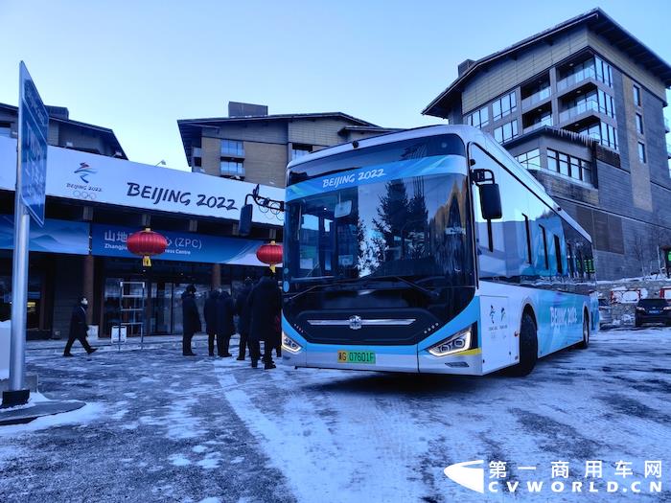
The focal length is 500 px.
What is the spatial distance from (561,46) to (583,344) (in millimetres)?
38257

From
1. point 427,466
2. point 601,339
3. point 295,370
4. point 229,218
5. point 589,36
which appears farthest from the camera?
point 589,36

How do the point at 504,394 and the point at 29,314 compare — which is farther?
the point at 29,314

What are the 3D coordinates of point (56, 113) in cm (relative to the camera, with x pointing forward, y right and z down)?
(4028, -2265, -1119)

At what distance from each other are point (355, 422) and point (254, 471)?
163 centimetres

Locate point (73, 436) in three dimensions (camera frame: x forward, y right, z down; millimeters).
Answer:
(4664, -2461, 1737)

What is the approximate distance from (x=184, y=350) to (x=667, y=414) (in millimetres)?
10639

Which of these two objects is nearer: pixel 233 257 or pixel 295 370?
pixel 295 370

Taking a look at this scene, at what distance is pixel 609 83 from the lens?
43281 mm

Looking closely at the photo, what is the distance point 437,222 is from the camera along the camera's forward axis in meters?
5.73

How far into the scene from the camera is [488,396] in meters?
6.19

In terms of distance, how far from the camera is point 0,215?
15547 millimetres

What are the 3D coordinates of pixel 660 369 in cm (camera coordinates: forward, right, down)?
(848, 555, 201)

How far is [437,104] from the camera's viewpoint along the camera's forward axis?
5412 cm

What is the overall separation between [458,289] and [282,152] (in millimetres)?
39468

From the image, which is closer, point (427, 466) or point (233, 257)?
point (427, 466)

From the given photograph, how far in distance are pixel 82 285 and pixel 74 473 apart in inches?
613

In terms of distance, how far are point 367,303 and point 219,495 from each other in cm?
323

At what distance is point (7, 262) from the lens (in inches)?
679

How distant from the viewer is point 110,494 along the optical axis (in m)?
3.17

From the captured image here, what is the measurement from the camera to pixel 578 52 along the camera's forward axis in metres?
41.0

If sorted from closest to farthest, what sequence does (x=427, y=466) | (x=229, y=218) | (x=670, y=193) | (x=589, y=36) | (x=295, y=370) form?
1. (x=427, y=466)
2. (x=295, y=370)
3. (x=229, y=218)
4. (x=589, y=36)
5. (x=670, y=193)

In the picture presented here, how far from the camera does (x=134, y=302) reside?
63.7 feet
